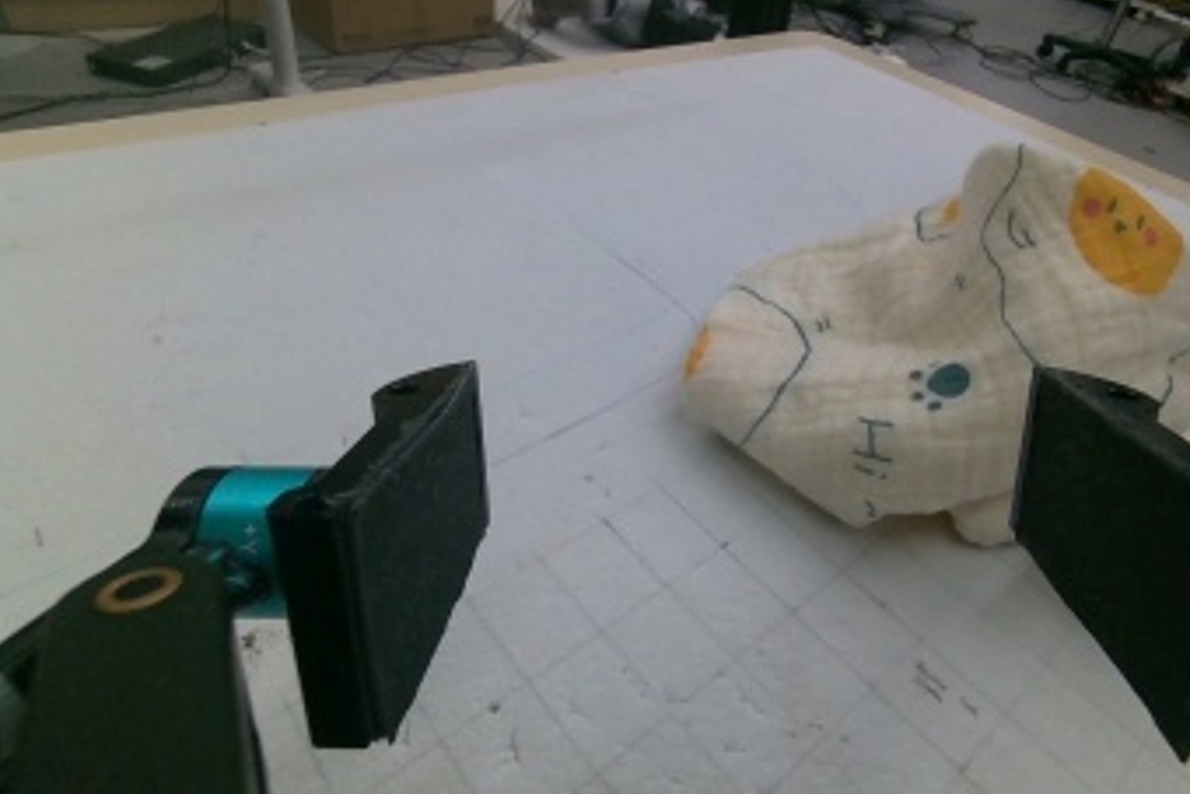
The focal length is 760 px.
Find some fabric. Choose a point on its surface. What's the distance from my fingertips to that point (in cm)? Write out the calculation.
Where the fingertips would meet: at (740, 424), depth ≈ 11.4 cm
Fabric: at (873, 341), depth ≈ 20.6 cm
Forward = object depth − fingertip depth = 20.6 − 11.4 = 9.2 cm
Right of the fingertips ≈ 4.4 cm
Down from the fingertips ≈ -1.7 cm
Distance = √(forward² + right² + down²) = √(9.2² + 4.4² + (-1.7)²) = 10.3 cm
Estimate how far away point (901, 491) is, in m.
0.183
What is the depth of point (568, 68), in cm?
45.6
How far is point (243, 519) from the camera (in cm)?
7.6
